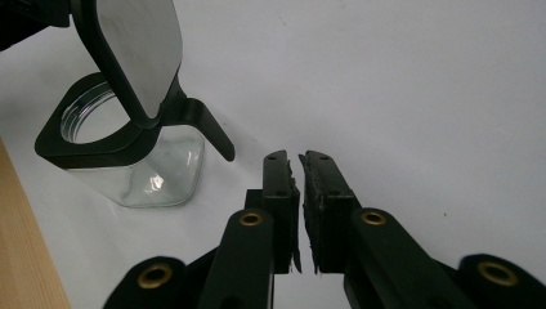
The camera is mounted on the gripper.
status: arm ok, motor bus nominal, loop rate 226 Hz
Q: Compute the depth of the lid seen at (138,52) in camera coordinates. Reply in plain English.
A: About 123 mm from the camera.
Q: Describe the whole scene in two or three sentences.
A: A clear container with a dark rim and a flipped-up lid sits at the left on a pale surface. Two gripper fingers with round brass-coloured fittings come in from the bottom, with a narrow gap between them. A strip of wood-look surface shows at the lower left, and a dark object pokes in at the top left.
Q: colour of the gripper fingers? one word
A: Black
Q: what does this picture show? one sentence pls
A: A wrist camera view of a gripper near a clear container with its lid open, on a pale surface.
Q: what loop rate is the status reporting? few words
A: 226 Hz
Q: Tell me the distance from the camera to point (443,18). Reply in plain English.
A: Depth: 289 mm.
